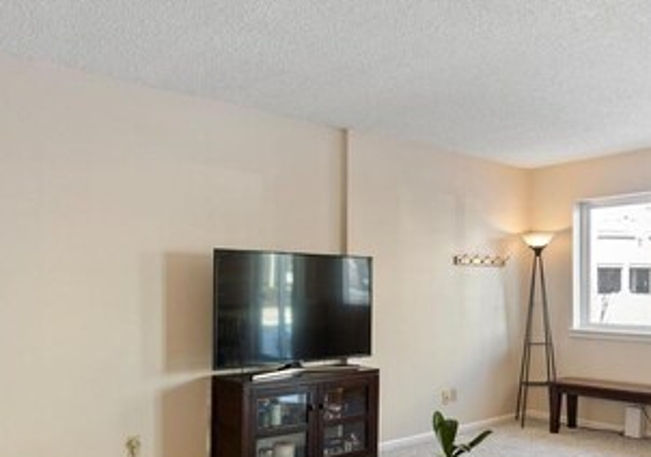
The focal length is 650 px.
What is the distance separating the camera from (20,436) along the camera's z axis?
3314 mm

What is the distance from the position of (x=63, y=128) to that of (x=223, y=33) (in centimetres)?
109

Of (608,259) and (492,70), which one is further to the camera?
(608,259)

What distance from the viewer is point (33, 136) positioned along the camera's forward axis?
3.54 metres

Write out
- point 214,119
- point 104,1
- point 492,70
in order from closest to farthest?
1. point 104,1
2. point 492,70
3. point 214,119

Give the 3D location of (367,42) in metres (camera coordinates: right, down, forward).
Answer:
(0.21, -0.86, 3.23)

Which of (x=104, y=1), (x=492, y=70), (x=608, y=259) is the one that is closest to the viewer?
(x=104, y=1)

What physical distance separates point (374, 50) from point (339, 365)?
2091 millimetres

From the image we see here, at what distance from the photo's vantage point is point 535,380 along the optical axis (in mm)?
5840

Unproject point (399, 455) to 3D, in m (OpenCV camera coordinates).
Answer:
(0.55, 1.66, 4.57)

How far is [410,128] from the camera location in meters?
4.74

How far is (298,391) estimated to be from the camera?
3.90m

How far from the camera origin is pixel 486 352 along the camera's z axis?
5.59 meters

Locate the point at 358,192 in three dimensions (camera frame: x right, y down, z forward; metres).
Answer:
(0.26, -0.24, 4.82)

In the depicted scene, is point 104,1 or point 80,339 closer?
point 104,1

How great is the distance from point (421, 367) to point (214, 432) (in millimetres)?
1871

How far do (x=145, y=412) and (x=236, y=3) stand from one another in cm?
226

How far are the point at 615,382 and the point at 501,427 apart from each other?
1.01 m

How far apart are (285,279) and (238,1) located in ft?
5.85

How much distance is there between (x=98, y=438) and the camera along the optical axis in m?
3.55

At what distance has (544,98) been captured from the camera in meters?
3.98

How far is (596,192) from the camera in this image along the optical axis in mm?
5565
